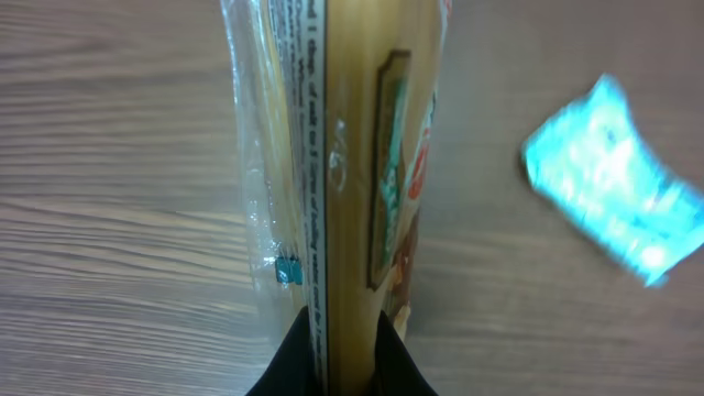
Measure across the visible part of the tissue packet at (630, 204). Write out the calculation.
Real span ≈ 13.6 cm
Edge pixels: (557, 112), (676, 262)
Span in pixels = sqrt((676 - 557)^2 + (262 - 112)^2) = 191 px
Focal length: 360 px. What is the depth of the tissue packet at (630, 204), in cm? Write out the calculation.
Distance = focal length * real span / span in pixels = 360 * 13.6 / 191 = 25.6 cm
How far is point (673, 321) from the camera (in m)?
0.260
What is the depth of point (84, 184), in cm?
26.3
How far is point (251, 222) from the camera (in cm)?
26.2
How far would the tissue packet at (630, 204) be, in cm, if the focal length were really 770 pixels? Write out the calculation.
Distance = focal length * real span / span in pixels = 770 * 13.6 / 191 = 54.8 cm
